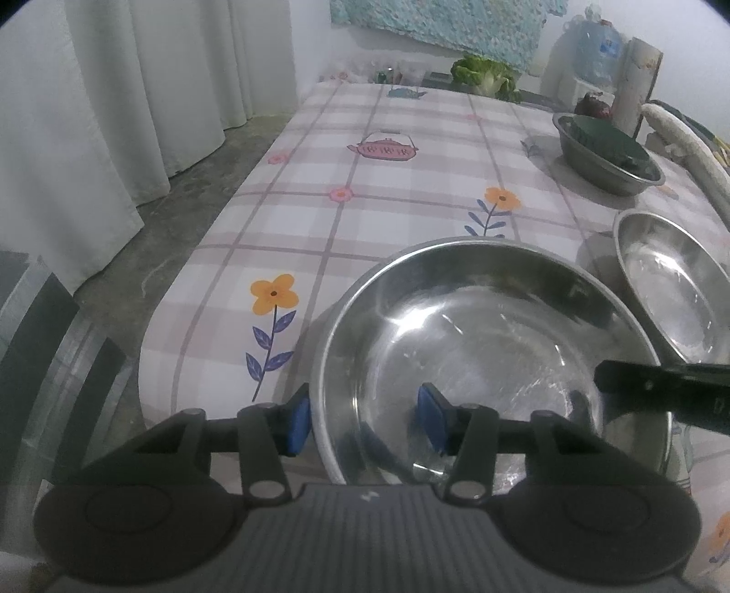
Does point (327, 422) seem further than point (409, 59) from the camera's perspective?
No

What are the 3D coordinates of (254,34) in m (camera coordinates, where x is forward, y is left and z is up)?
(1.172, 0.547, 1.337)

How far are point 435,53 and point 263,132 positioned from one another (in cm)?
116.8

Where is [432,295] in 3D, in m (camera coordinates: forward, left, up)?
(0.194, -0.038, 0.009)

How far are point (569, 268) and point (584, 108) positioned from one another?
26.98 inches

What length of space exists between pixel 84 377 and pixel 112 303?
36.4 cm

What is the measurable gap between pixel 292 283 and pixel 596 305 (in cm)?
19.7

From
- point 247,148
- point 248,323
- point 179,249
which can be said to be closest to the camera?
point 248,323

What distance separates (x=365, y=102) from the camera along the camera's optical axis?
44.0 centimetres

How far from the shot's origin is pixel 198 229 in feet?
3.29

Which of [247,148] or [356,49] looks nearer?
[247,148]

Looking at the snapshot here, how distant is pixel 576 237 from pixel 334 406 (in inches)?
10.29

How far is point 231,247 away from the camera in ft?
0.81

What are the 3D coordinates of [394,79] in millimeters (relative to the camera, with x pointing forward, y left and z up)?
(1631, -159, 1335)

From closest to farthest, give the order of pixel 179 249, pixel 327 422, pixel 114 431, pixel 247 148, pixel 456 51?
pixel 327 422 → pixel 114 431 → pixel 179 249 → pixel 247 148 → pixel 456 51

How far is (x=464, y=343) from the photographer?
0.597ft

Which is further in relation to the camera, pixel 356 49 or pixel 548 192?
pixel 356 49

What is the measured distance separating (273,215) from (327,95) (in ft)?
1.08

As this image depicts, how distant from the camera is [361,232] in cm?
25.9

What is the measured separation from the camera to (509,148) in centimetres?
36.3

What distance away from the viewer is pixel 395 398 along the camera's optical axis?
0.17 m

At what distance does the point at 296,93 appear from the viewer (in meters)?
1.46

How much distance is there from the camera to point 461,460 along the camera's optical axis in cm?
7.0
